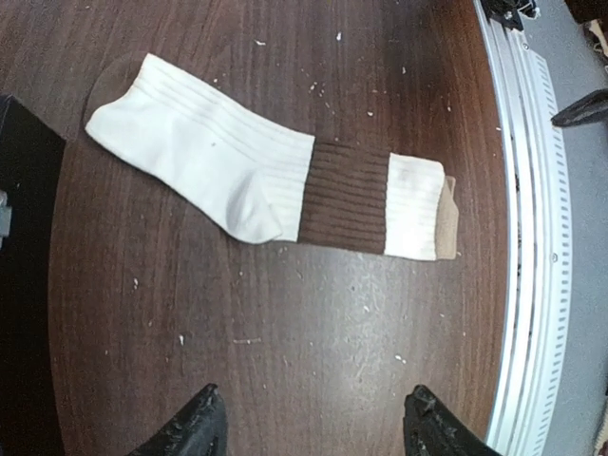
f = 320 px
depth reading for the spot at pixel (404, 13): 25.9 centimetres
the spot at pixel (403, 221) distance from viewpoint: 23.6 centimetres
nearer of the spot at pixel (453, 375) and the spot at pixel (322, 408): The spot at pixel (322, 408)
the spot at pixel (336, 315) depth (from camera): 22.2 centimetres
